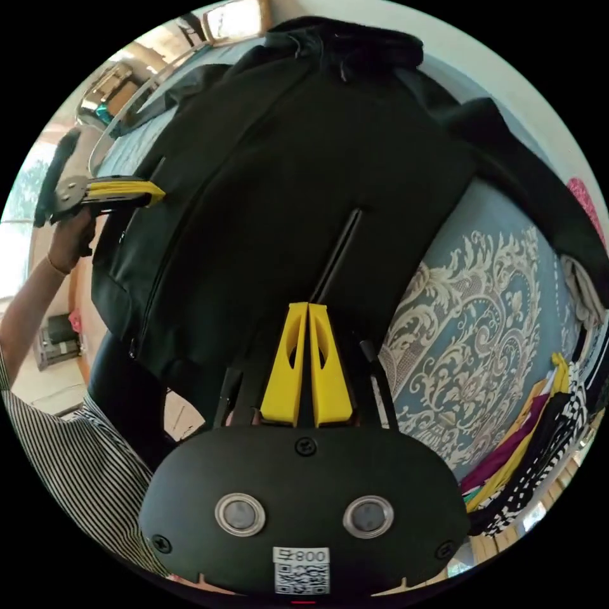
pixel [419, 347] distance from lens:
16.2 centimeters
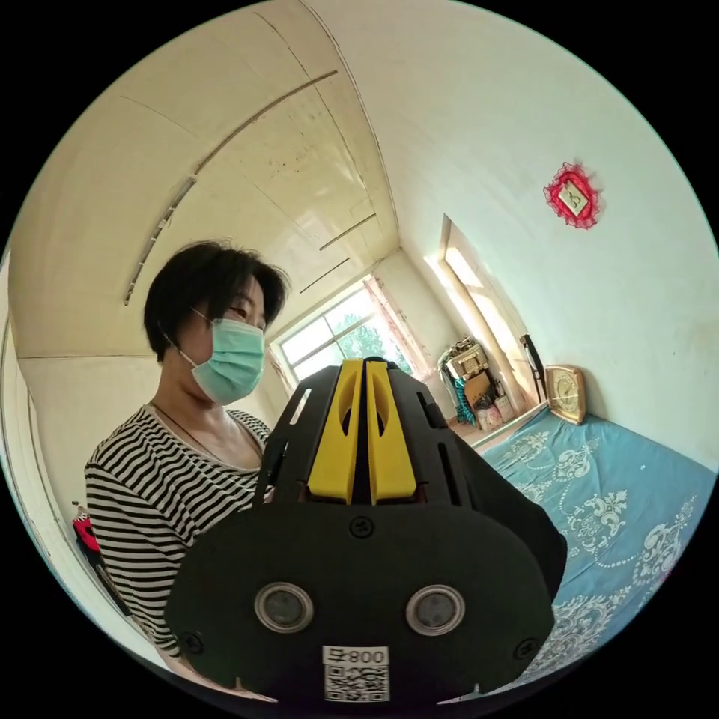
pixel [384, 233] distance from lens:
250.4 centimeters
